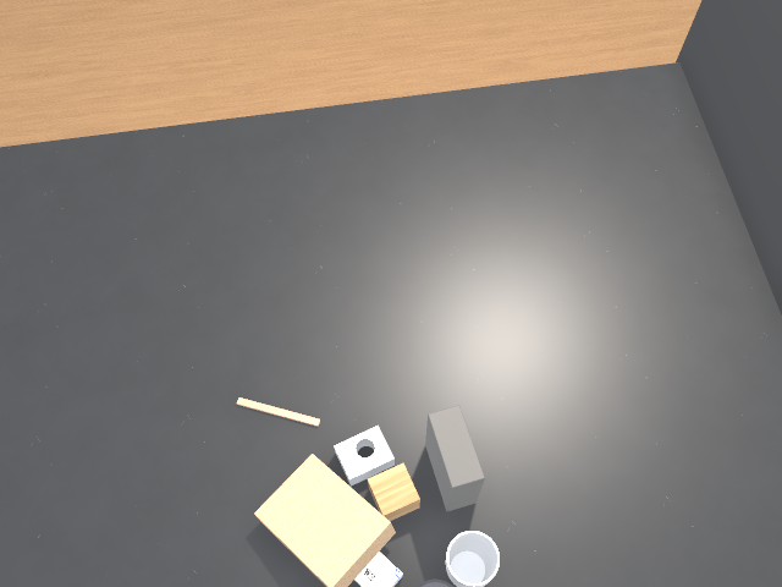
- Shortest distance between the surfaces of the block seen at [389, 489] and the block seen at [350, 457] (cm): 1.4
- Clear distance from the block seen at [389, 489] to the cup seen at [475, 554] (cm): 7.1
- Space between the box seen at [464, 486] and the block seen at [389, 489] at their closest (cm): 3.4
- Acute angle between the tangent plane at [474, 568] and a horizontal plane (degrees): 0
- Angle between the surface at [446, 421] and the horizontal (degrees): 0
